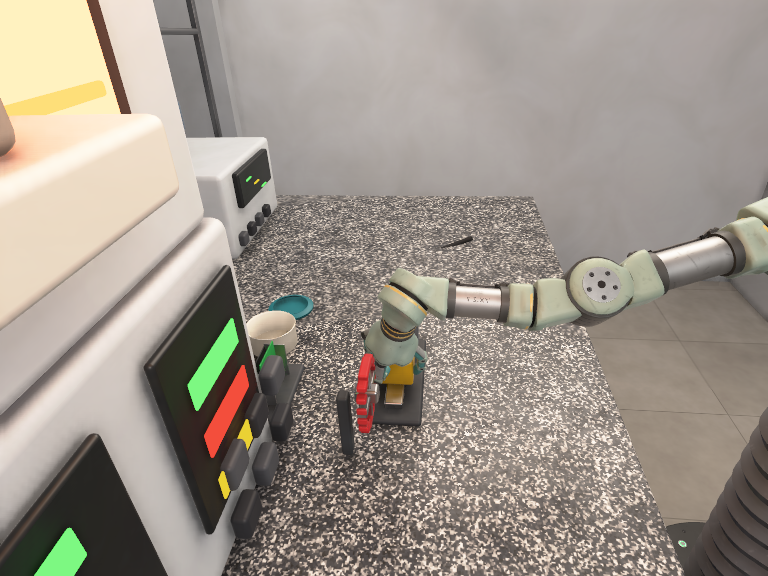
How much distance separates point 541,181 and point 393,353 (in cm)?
218.5

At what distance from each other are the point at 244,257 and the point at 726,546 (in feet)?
4.50

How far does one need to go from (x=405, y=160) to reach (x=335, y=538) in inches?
89.78

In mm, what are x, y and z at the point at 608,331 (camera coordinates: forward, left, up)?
(2537, -1158, -224)

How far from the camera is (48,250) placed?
0.659 feet

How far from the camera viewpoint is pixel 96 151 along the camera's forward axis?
0.23m

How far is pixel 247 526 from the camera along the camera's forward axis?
0.70 m

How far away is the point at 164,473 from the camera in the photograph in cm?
53.5

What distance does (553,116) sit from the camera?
99.69 inches

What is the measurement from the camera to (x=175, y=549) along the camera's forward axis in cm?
56.2

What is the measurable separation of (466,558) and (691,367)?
6.713 ft

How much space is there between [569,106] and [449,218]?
4.068ft

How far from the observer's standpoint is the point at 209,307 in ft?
1.95

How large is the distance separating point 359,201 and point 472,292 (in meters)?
1.24

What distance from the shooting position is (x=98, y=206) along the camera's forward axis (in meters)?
0.23

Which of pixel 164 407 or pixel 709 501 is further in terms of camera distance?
pixel 709 501

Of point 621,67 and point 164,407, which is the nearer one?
point 164,407

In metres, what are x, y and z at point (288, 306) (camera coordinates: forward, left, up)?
(1.287, 0.250, -0.048)

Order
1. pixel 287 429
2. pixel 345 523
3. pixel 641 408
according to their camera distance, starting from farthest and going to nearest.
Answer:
1. pixel 641 408
2. pixel 287 429
3. pixel 345 523

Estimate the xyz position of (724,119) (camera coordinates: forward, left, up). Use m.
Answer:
(2.452, -1.698, 0.840)

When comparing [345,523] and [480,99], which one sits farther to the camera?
[480,99]

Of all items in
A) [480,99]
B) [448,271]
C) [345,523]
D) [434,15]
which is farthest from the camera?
[480,99]

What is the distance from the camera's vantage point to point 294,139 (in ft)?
9.00
